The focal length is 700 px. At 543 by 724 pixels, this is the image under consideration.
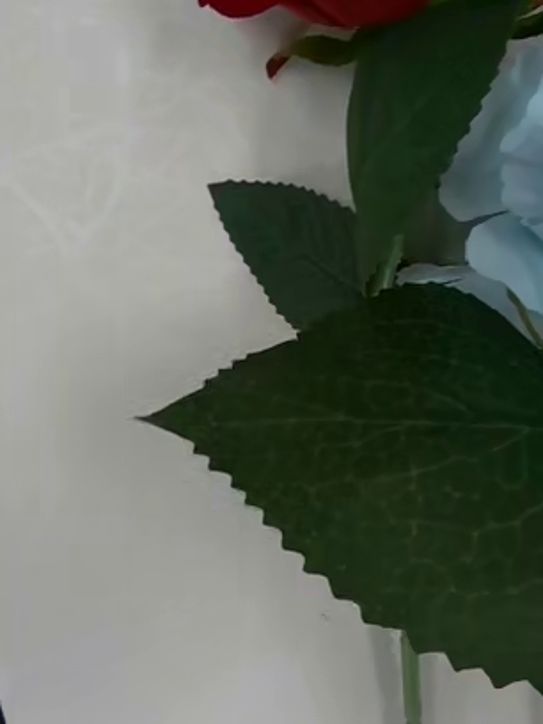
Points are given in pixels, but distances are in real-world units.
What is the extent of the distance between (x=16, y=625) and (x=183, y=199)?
0.139 metres

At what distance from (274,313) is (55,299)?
0.190ft

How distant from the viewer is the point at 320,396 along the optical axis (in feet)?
0.398

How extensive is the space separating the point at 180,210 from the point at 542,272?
0.091m

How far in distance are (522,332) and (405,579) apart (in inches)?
2.93

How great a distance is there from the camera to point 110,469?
0.200 m

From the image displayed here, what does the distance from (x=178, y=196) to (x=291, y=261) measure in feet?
0.111

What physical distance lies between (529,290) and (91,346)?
11.4cm

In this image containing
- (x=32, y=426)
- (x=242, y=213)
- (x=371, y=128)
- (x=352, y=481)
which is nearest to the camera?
(x=352, y=481)

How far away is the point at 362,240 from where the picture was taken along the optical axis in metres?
0.133

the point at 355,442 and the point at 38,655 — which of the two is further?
the point at 38,655

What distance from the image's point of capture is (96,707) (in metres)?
0.221

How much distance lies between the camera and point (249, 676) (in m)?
0.213

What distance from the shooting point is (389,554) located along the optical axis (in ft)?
0.317

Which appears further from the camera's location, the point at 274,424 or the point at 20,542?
the point at 20,542

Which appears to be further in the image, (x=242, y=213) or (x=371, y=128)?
(x=242, y=213)

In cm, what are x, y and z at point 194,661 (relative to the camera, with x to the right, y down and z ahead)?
(-2.3, 9.2, 21.3)

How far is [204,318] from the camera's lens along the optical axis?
0.186 m

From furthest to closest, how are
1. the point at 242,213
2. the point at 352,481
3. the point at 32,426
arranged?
the point at 32,426 → the point at 242,213 → the point at 352,481

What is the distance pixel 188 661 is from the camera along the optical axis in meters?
0.214

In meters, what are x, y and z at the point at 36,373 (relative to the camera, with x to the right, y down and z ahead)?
(-0.064, 0.003, 0.195)

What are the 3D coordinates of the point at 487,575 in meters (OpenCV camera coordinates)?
(0.030, 0.029, 0.093)

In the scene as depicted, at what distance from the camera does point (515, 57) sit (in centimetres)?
11.2
